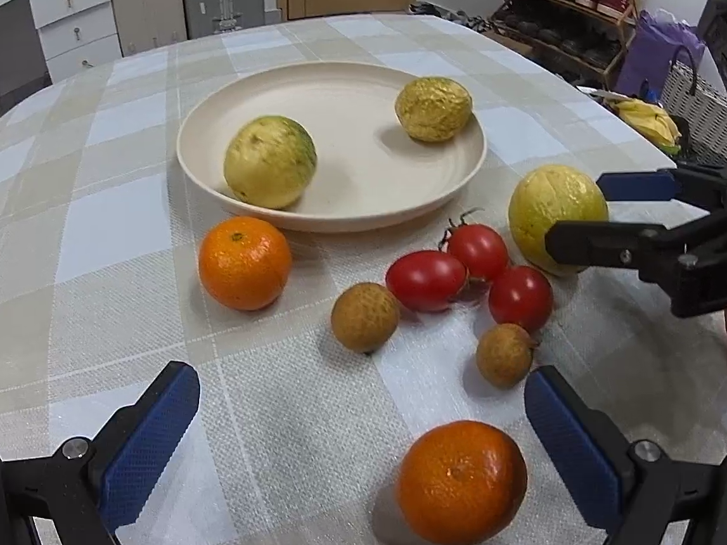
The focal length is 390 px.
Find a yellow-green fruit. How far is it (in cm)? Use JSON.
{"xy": [269, 165], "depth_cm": 17.5}
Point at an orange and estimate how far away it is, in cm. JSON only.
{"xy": [463, 476], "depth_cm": 9.3}
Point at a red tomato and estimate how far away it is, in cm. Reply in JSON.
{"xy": [523, 293], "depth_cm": 15.2}
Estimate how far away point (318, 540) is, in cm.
10.5
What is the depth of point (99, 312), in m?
0.159
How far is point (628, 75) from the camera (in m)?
1.032
